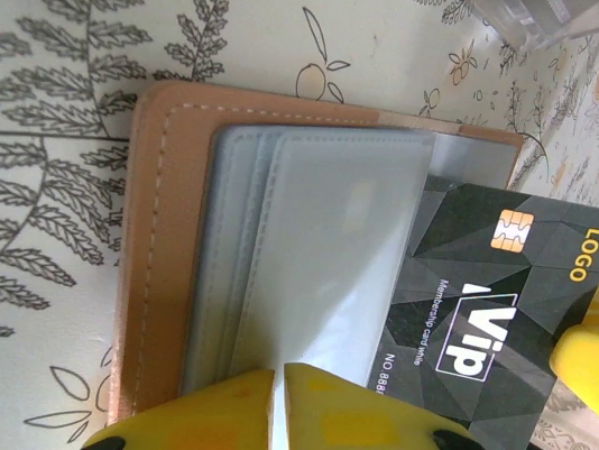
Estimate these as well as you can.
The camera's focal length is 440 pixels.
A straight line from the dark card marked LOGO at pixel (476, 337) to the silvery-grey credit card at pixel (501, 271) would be two centimetres long.
